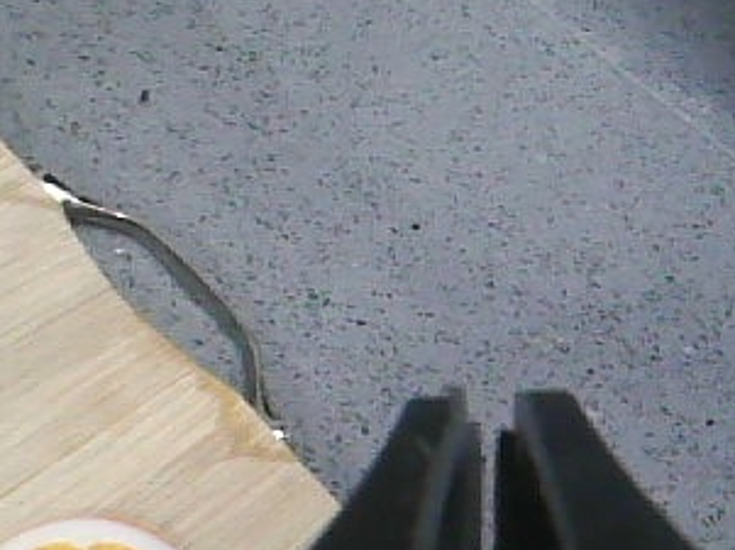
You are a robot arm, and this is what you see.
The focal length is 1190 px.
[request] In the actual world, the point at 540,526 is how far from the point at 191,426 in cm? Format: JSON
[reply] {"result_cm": 22.9}
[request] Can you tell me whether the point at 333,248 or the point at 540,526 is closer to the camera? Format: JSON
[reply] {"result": "point at 540,526"}
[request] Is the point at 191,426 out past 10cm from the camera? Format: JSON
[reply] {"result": true}
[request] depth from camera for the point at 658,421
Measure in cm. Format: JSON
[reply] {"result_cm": 36.3}
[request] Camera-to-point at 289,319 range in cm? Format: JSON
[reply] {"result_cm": 36.3}
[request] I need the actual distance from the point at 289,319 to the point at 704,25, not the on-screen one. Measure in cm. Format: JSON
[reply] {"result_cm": 23.0}
